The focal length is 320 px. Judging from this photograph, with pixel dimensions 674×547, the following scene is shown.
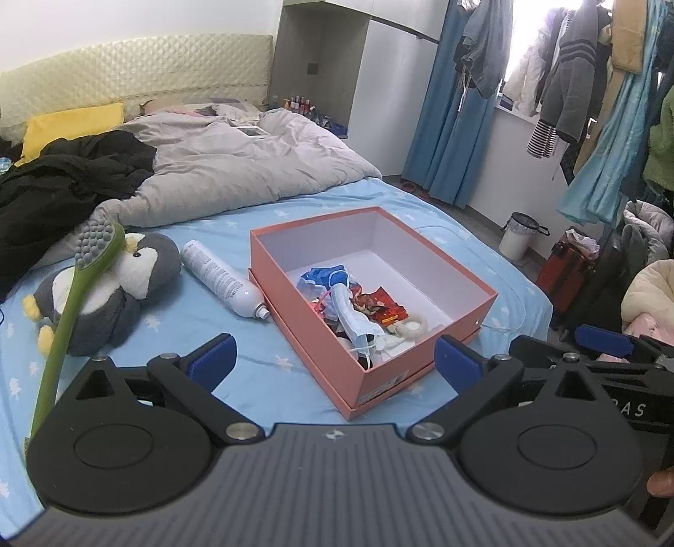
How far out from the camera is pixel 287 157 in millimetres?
1023

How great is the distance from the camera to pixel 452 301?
579 mm

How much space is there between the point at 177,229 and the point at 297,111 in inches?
63.86

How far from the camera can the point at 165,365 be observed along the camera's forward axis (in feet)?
0.273

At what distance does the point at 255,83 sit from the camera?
1.776 m

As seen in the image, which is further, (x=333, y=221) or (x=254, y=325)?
(x=333, y=221)

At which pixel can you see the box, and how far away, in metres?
(485, 290), 0.509 metres

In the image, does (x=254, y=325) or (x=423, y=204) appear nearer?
(x=254, y=325)

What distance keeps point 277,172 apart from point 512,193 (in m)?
1.939

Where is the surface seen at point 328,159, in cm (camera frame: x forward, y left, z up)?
(110.2, 2.6, 37.7)

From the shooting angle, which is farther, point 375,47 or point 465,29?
point 375,47

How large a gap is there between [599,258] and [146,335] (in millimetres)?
1881

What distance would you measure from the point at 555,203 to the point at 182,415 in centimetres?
239.6

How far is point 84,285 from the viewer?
37.1 cm

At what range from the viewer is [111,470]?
0.039m

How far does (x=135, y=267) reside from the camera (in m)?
0.448

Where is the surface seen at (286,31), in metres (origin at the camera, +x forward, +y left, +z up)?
(1.667, 0.326, 1.550)

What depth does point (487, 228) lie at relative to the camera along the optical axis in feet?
7.413

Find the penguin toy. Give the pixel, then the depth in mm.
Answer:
(143, 278), 453 mm
